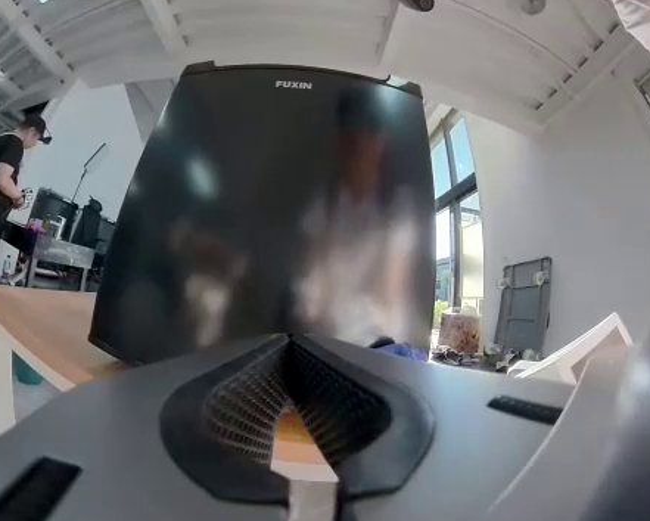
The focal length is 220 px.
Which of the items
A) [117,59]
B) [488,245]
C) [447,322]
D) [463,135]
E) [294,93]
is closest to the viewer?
[294,93]

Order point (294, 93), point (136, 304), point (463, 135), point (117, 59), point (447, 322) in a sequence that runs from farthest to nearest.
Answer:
point (463, 135)
point (447, 322)
point (117, 59)
point (294, 93)
point (136, 304)

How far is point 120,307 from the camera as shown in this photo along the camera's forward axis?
203 mm

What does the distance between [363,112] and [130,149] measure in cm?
498.2

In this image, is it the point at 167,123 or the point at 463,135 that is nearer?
the point at 167,123

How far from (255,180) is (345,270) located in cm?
14.6

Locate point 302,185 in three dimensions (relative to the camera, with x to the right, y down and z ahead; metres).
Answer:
(-0.025, -0.088, 0.248)

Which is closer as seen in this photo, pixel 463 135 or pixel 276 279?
pixel 276 279

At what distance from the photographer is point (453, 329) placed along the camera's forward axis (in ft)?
10.099

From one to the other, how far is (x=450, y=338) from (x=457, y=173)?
3.023 metres

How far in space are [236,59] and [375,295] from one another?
231.1 centimetres

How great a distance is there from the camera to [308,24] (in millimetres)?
1248

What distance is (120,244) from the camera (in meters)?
0.211

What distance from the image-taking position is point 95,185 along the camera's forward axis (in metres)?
2.192

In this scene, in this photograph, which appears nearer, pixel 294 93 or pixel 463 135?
pixel 294 93

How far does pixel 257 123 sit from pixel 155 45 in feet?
8.835

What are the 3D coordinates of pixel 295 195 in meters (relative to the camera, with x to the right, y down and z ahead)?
(-0.033, -0.074, 0.246)

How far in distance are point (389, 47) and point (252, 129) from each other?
75.23 inches

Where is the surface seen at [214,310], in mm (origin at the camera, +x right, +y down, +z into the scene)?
(-114, 56, 217)

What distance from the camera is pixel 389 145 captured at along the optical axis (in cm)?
27.1

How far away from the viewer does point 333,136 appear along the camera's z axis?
0.258 metres

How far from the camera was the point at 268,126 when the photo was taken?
9.76 inches

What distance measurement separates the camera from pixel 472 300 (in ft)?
11.412
